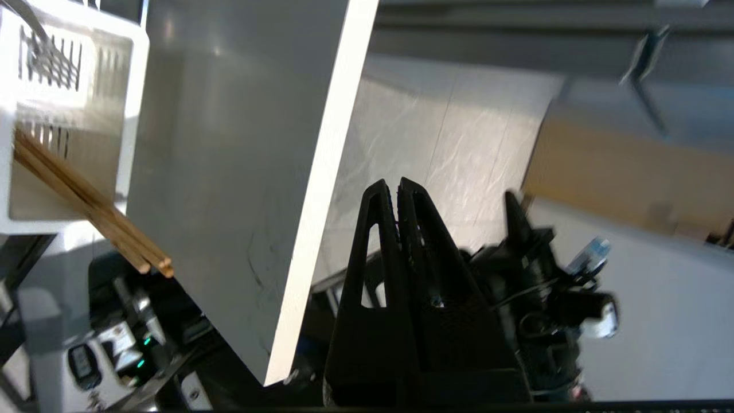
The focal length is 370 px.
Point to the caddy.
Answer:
[129,109]

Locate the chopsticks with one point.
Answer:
[86,207]

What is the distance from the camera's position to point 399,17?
0.645 m
